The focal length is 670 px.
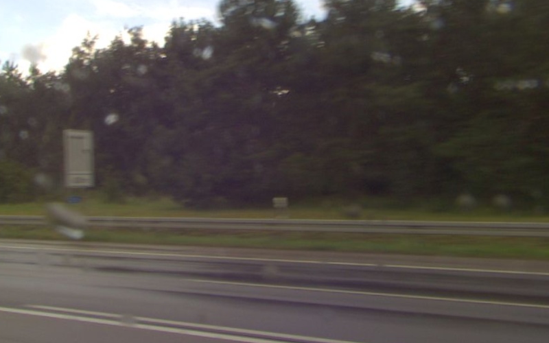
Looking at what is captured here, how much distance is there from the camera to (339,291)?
10.2 meters

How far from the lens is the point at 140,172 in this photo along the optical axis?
45.9m

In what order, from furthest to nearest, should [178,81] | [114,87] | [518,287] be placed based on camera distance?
[114,87] > [178,81] > [518,287]

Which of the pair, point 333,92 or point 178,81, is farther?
point 178,81

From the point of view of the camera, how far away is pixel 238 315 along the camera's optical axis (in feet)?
27.1

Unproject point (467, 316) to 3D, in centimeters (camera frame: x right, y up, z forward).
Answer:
(230, -168, 838)

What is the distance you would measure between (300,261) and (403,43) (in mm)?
17843

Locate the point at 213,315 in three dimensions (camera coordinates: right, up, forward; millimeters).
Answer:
(-762, -1704, 8214)

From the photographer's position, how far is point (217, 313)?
8306mm

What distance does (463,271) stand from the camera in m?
13.0

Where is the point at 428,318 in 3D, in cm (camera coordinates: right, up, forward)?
(181, -169, 824)

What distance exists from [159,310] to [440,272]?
20.9 ft

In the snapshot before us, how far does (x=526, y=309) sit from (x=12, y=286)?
24.9 feet

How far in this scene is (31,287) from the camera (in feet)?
33.8

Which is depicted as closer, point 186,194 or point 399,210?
point 399,210

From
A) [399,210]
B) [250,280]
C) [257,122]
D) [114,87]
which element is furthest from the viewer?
[114,87]

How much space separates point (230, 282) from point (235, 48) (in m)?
21.5

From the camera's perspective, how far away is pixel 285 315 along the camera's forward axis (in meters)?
8.22

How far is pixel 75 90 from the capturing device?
5085 centimetres

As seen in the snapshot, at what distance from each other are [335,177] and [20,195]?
755 inches

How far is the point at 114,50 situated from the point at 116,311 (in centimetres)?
4587

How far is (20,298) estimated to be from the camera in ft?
30.3
